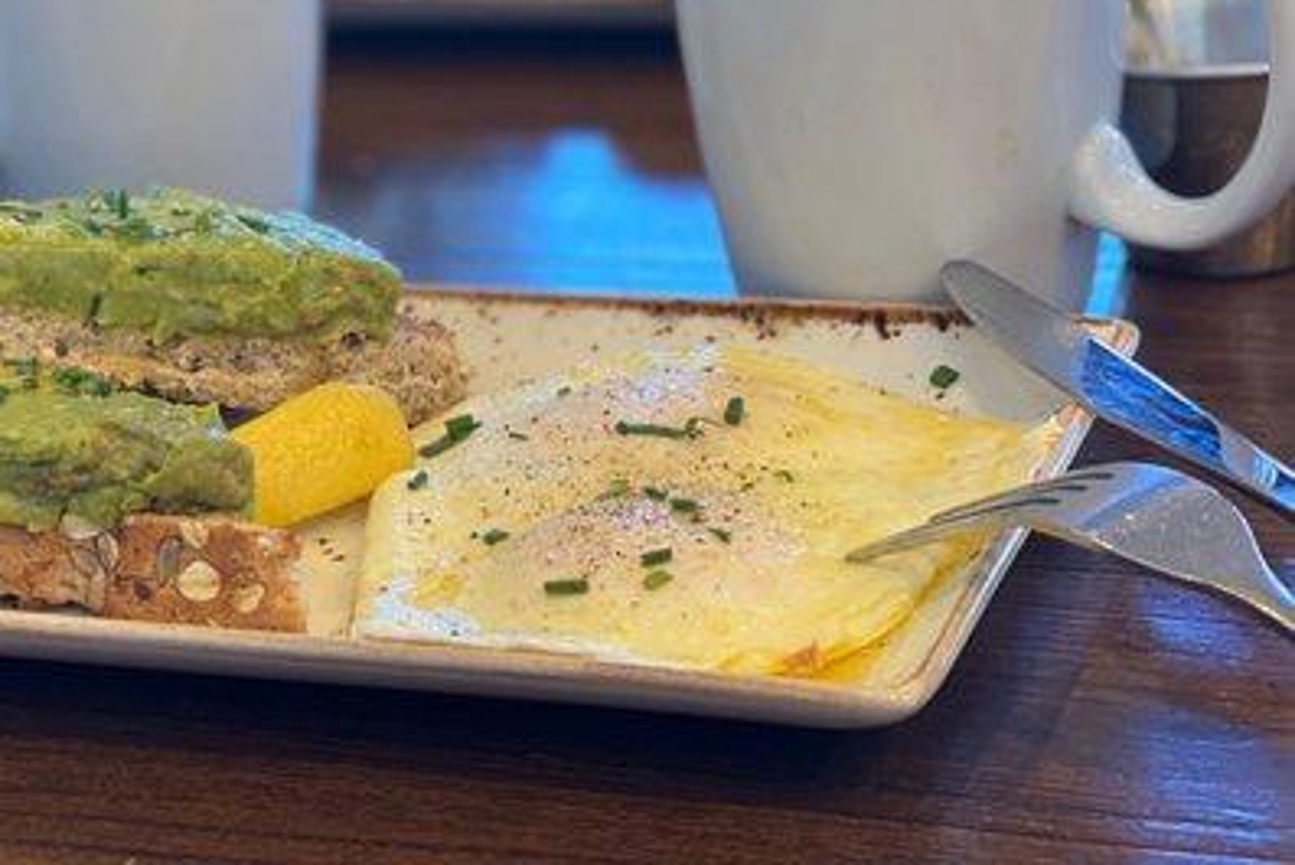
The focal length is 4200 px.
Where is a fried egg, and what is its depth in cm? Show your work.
Location: (680, 510)
Endpoints: (366, 550), (1045, 452)
Size in the image = √((1045 - 366)² + (550 - 452)²) = 686 px
True size ≈ 10.8 cm
Distance = focal length × true size / size in the image = 4200 × 10.8 / 686 = 66.1 cm
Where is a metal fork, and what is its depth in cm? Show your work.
Location: (1127, 530)
Endpoints: (849, 553), (1264, 556)
Size in the image = √((1264 - 849)² + (556 - 553)²) = 415 px
True size ≈ 6.2 cm
Distance = focal length × true size / size in the image = 4200 × 6.2 / 415 = 62.7 cm
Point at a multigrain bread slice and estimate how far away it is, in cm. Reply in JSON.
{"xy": [4, 334], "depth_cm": 69.7}
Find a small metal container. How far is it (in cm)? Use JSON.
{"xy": [1202, 109], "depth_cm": 78.9}
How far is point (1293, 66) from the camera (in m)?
0.70
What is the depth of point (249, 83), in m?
0.85
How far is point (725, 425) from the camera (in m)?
0.68
